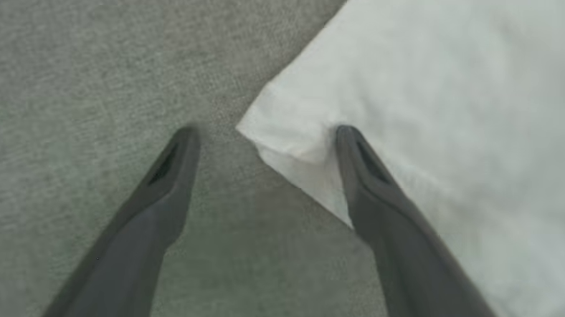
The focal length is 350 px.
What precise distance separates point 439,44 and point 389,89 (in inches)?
0.70

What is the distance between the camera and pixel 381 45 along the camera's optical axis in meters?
0.094

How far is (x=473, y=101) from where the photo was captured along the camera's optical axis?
0.325 feet

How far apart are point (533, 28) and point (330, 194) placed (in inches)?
2.82

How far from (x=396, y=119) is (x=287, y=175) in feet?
0.113

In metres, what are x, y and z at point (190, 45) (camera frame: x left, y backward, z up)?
(0.025, -0.091, 0.031)

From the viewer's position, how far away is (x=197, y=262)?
10.9cm

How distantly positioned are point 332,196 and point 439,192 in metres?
0.031

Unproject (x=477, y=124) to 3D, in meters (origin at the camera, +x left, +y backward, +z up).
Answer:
(-0.054, -0.101, 0.010)

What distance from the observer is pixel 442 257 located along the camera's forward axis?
70 millimetres

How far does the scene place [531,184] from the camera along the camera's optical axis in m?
0.107

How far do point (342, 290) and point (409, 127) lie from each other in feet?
0.175

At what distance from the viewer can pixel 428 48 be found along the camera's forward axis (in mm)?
95

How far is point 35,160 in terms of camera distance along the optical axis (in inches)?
3.86

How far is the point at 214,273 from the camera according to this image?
11.0cm

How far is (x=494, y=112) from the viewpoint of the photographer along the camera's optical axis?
0.329ft

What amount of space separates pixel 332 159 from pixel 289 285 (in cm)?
4.1

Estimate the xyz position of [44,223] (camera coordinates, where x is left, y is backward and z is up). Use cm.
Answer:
(7.2, -10.3, -2.0)
